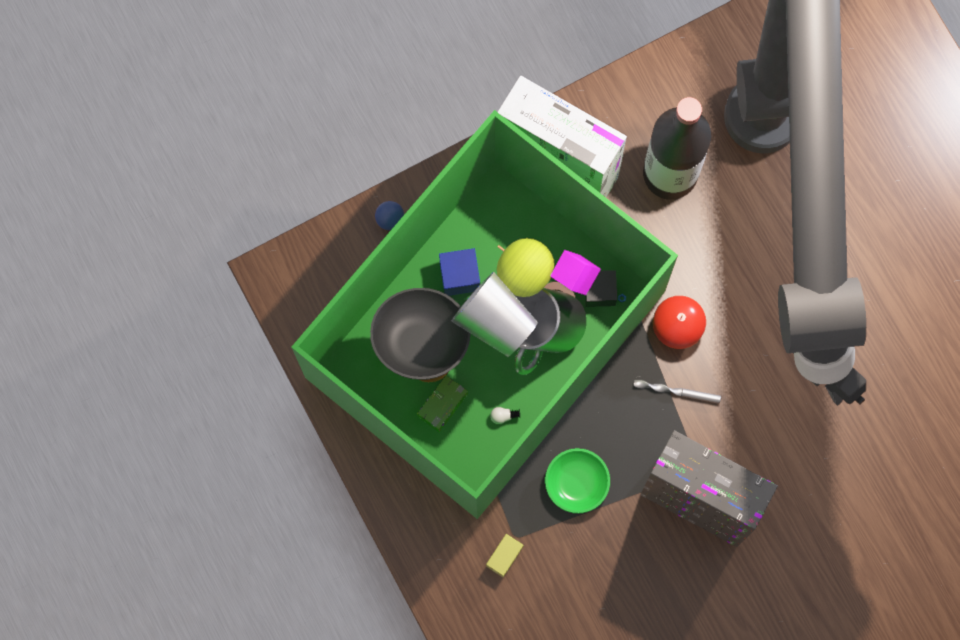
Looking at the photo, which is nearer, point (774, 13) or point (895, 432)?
point (774, 13)

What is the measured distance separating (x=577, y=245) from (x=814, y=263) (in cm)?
56.3

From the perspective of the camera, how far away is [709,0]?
3925mm

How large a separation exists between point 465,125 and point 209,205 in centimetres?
45.2

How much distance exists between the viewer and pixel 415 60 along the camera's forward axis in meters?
3.90

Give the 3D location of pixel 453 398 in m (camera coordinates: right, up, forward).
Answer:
(-0.035, -0.104, 3.050)

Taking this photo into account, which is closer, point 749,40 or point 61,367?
point 749,40

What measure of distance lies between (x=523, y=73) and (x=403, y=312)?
101.3cm

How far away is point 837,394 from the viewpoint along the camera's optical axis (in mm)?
2760

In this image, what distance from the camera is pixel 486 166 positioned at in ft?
10.23

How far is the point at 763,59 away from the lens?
9.553ft

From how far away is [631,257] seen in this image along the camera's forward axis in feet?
10.02

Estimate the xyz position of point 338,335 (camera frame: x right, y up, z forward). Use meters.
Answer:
(-0.188, -0.021, 3.048)

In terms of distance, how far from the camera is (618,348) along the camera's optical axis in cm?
309.3

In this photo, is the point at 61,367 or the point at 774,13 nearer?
the point at 774,13

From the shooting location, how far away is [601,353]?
292.6 cm

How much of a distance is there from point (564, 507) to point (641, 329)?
0.875ft
